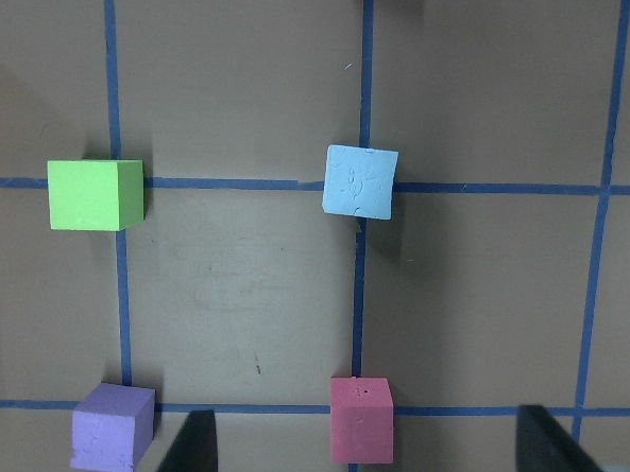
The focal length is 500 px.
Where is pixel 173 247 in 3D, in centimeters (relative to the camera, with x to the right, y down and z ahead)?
(-14.2, 1.2, 50.6)

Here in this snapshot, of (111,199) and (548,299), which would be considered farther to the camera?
(548,299)

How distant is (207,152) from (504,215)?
299mm

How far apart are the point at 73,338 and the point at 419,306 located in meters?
0.36

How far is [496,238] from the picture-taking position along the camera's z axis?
498mm

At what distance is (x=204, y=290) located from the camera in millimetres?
516

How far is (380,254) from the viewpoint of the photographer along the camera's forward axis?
19.84 inches

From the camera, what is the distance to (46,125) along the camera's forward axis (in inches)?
18.90

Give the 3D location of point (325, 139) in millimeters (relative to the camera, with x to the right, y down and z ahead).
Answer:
(10, -93, 478)

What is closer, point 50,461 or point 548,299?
point 548,299

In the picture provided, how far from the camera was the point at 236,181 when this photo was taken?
489 mm

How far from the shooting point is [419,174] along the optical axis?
48.4 centimetres

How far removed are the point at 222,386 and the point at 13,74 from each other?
368mm

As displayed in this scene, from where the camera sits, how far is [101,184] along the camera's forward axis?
0.43 meters

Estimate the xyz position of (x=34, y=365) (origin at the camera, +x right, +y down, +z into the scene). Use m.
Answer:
(-0.300, 0.139, 0.540)

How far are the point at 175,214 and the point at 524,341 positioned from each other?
1.270ft

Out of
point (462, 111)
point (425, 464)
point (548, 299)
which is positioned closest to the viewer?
point (462, 111)

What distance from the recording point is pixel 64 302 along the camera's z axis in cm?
52.3

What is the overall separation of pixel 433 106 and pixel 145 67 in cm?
27.2

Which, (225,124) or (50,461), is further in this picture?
(50,461)

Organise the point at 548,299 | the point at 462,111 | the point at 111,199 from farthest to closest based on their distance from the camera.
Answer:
the point at 548,299 → the point at 462,111 → the point at 111,199

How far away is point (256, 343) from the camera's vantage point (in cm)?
52.9

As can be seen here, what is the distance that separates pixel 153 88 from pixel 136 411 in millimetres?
311
